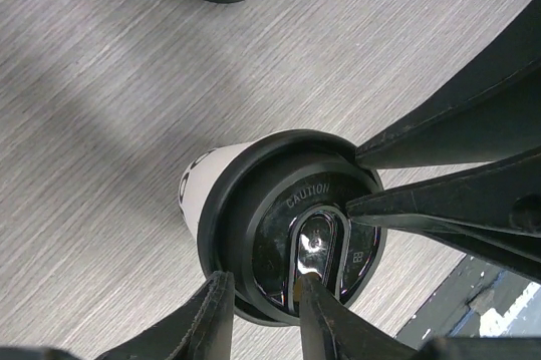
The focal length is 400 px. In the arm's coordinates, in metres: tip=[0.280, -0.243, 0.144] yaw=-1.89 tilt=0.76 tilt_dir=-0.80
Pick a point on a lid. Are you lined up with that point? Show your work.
Lid: at (263, 220)
Spot straight below the gripper: (260, 276)
Error right in the image ~ 0.001 m
Error up in the image ~ 0.022 m
Image right, in the arm's axes = (cos(yaw), sin(yaw)) = (cos(-1.89), sin(-1.89)) = (-0.314, -0.949)
Image up, in the arm's axes = (-sin(yaw), cos(yaw)) = (0.949, -0.314)
Move = error right * image right + error up * image up = 0.001 * (-0.314, -0.949) + 0.022 * (0.949, -0.314) = (0.021, -0.008) m
Goal = tip + move = (0.280, -0.243) + (0.021, -0.008) = (0.301, -0.251) m
Length of the move = sqrt(0.021**2 + (-0.008)**2) = 0.022 m
Lined up (within 0.02 m)? 0.022 >= 0.02, so no
